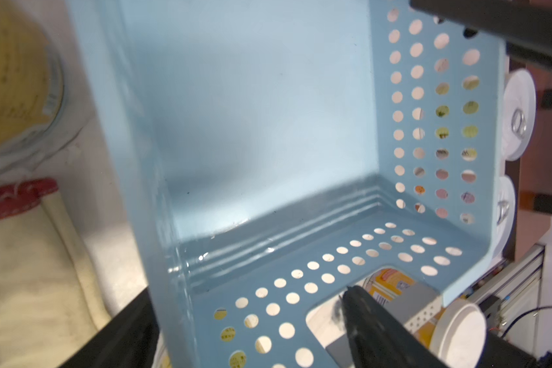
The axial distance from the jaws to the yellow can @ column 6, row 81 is 1.2 cm.
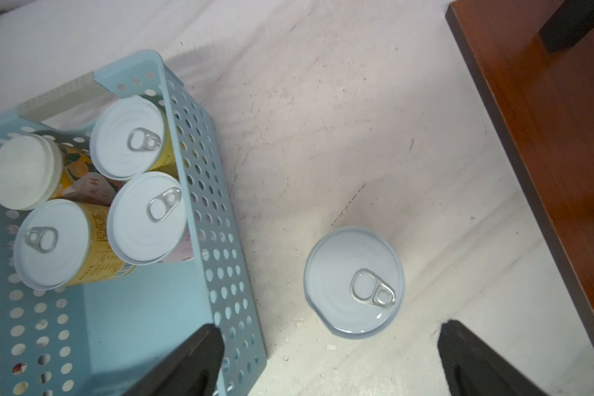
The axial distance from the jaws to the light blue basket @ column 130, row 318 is 10.9 cm.
